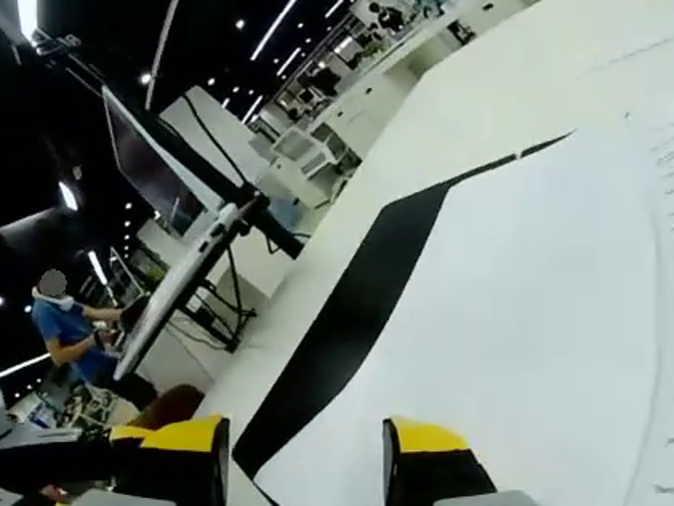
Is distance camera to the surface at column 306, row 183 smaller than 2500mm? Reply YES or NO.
NO.
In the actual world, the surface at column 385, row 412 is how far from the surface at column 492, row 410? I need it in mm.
Approximately 68mm.
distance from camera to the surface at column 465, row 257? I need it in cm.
Approximately 23cm.
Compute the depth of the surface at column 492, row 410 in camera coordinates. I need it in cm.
Approximately 13cm.
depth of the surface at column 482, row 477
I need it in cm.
Approximately 7cm.
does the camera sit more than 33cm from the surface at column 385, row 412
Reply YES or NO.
NO.
